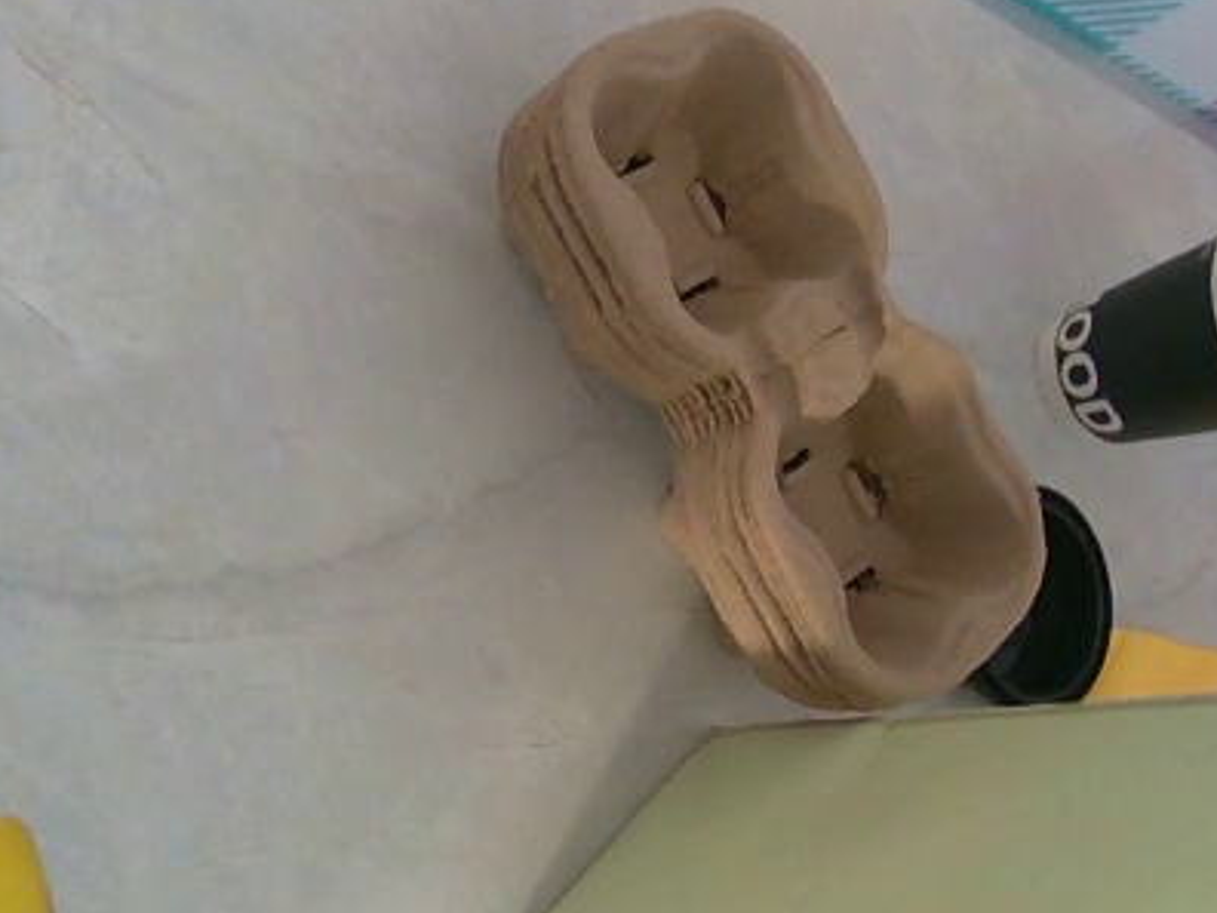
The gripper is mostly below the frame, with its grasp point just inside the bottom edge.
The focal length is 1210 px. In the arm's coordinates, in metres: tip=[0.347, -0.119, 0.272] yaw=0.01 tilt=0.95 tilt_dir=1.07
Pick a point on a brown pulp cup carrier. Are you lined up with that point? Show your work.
Brown pulp cup carrier: at (693, 201)
Spot straight below the gripper: (48, 860)
Error right in the picture ≈ 0.156 m
Error up in the picture ≈ 0.202 m
Picture right, in the arm's axes = (cos(yaw), sin(yaw)) = (cos(0.01), sin(0.01)) = (1.000, 0.010)
Picture up, in the arm's axes = (-sin(yaw), cos(yaw)) = (-0.010, 1.000)
Move = error right · picture right + error up · picture up = 0.156 · (1.000, 0.010) + 0.202 · (-0.010, 1.000) = (0.154, 0.204) m
New position = tip + move = (0.347, -0.119) + (0.154, 0.204) = (0.501, 0.085) m
Distance to move = √(0.154² + 0.204²) = 0.256 m
Lined up (within 0.02 m)? 0.256 ≥ 0.02, so no
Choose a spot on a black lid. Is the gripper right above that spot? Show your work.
Black lid: at (1046, 662)
Spot straight below the gripper: (48, 860)
Error right in the picture ≈ 0.348 m
Error up in the picture ≈ 0.071 m
Picture right, in the arm's axes = (cos(yaw), sin(yaw)) = (cos(0.01), sin(0.01)) = (1.000, 0.010)
Picture up, in the arm's axes = (-sin(yaw), cos(yaw)) = (-0.010, 1.000)
Move = error right · picture right + error up · picture up = 0.348 · (1.000, 0.010) + 0.071 · (-0.010, 1.000) = (0.347, 0.074) m
New position = tip + move = (0.347, -0.119) + (0.347, 0.074) = (0.694, -0.045) m
Distance to move = √(0.347² + 0.074²) = 0.355 m
Lined up (within 0.02 m)? 0.355 ≥ 0.02, so no
